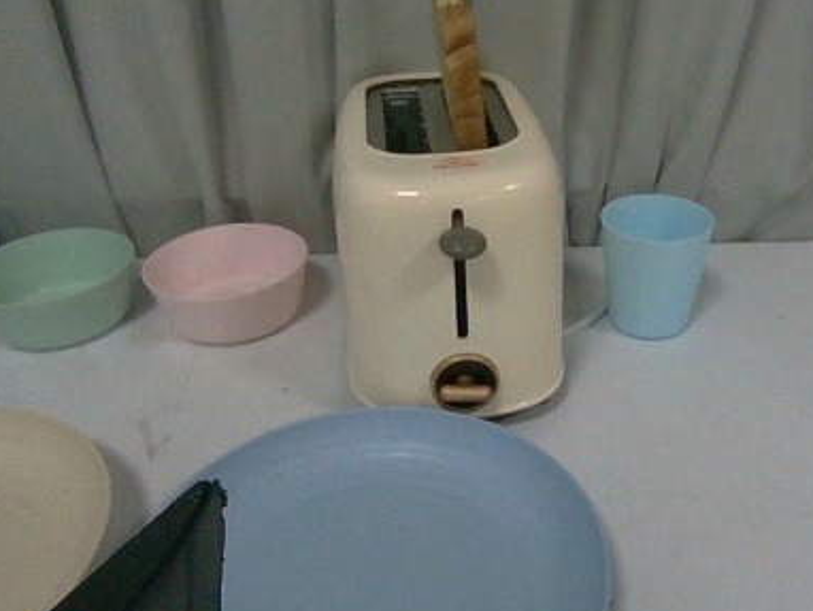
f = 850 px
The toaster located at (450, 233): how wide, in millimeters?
125 millimeters.
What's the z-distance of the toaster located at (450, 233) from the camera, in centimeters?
43.0 centimeters.
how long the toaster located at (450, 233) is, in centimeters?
17.5 centimeters.
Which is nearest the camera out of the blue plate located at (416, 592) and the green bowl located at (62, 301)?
The blue plate.
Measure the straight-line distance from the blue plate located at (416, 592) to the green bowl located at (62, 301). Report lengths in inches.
13.2 inches.
